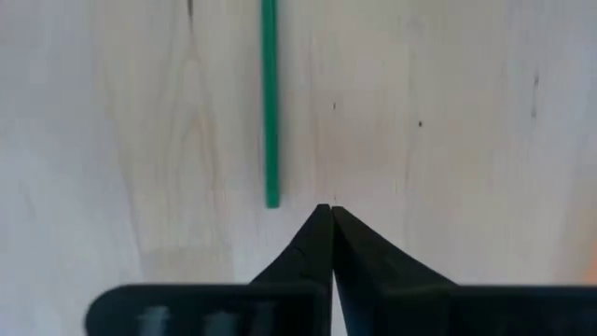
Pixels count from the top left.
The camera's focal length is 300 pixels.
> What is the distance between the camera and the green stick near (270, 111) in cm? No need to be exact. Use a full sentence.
In camera coordinates, the green stick near (270, 111) has a depth of 14 cm.
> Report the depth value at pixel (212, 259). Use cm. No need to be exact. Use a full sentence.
The estimated depth of pixel (212, 259) from the camera is 16 cm.
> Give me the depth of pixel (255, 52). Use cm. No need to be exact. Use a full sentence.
Looking through the camera, pixel (255, 52) is about 13 cm away.
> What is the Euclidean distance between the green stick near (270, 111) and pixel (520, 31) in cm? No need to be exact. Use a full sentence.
A straight line from the green stick near (270, 111) to pixel (520, 31) would be 12 cm long.
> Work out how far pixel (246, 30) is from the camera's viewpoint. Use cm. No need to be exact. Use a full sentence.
Measured from the camera, pixel (246, 30) is 13 cm away.
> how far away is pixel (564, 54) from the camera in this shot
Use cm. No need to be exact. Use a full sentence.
The camera sees pixel (564, 54) at a depth of 15 cm.
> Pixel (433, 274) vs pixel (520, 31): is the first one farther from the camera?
no
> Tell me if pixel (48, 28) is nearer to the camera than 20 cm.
yes
